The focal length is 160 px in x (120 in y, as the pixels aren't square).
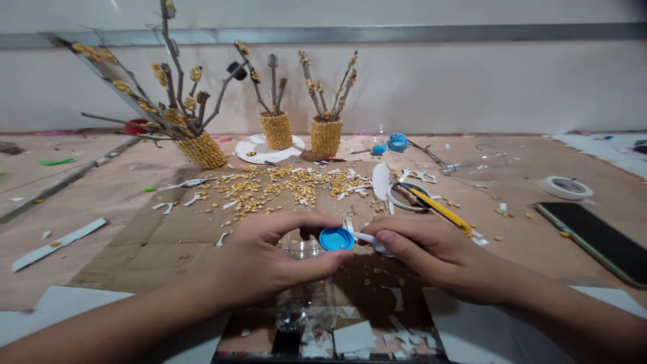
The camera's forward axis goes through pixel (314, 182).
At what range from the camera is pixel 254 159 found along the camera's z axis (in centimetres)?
43.5

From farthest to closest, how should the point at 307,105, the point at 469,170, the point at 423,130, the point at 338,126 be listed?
1. the point at 423,130
2. the point at 307,105
3. the point at 469,170
4. the point at 338,126

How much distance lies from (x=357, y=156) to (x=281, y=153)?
215mm

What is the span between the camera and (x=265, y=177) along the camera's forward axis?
380 mm

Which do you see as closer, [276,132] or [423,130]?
[276,132]

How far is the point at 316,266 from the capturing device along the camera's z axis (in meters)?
0.124

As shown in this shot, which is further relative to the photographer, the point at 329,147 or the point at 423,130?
the point at 423,130

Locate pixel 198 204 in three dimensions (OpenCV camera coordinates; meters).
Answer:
(-0.235, 0.059, 0.322)

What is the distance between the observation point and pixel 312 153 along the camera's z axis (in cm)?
45.1

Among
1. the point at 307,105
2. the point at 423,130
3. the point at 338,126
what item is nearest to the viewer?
the point at 338,126

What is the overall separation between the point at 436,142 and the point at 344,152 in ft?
1.056

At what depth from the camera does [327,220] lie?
0.492ft

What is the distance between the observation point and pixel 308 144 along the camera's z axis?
1.630ft

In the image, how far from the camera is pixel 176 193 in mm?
348

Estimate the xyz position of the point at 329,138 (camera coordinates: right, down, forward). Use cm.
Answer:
(3.5, -14.0, 38.2)

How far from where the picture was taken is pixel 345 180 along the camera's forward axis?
366 millimetres

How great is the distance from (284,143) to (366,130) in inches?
11.20

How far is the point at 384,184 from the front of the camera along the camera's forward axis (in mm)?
357

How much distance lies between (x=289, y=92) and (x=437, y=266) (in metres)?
0.570

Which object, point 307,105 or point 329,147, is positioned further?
point 307,105

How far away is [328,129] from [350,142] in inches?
6.66

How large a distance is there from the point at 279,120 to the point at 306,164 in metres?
0.158

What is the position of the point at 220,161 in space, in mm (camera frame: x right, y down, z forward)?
(-241, -70, 410)
